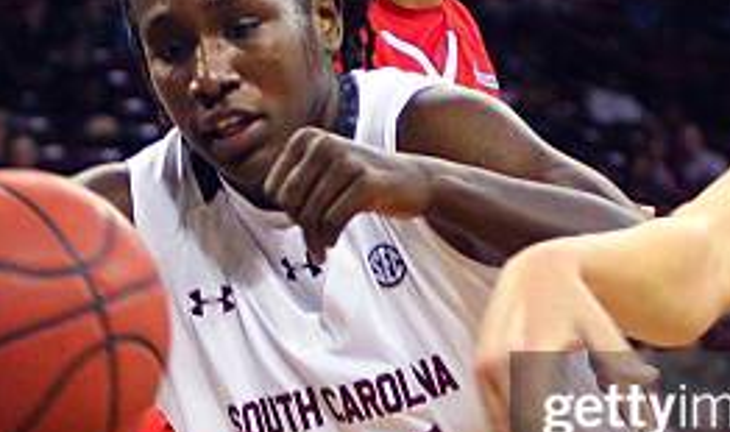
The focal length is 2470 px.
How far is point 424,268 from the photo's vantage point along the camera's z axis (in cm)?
345

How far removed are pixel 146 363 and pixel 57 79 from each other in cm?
1287

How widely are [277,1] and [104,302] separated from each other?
546 mm

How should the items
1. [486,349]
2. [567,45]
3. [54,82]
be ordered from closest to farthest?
[486,349]
[54,82]
[567,45]

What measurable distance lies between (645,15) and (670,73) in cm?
77

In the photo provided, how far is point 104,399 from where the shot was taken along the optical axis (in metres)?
3.12

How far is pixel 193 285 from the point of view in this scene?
357 cm

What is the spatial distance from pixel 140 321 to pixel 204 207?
448mm

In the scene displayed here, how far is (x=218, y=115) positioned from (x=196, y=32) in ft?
0.43

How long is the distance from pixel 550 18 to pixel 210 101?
51.7 ft

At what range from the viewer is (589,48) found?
62.1 feet

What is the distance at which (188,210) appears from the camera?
3.62 m

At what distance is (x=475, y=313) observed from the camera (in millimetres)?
3457

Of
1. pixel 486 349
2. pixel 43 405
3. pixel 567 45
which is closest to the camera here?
pixel 486 349

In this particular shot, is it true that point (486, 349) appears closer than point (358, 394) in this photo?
Yes

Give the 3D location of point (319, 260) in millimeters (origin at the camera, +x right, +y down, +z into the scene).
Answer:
(-65, 63, 3491)

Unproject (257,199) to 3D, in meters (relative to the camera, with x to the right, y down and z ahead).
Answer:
(-0.15, -0.02, 3.49)

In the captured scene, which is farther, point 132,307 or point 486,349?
point 132,307

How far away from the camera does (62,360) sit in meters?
3.08

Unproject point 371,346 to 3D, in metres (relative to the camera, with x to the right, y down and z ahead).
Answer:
(0.01, 0.18, 3.44)

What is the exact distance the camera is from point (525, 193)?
3.15 m

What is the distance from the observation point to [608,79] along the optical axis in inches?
745

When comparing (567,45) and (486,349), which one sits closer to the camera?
(486,349)
